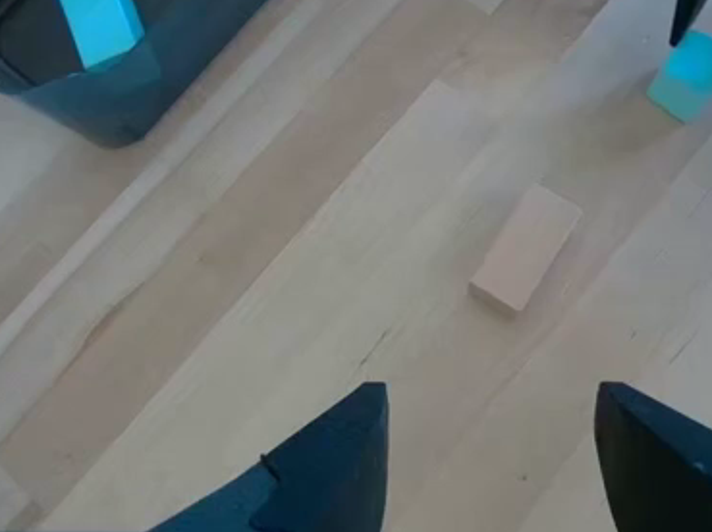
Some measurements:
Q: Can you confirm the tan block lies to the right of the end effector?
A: yes
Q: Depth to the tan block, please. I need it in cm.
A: Estimated at 31.5 cm.
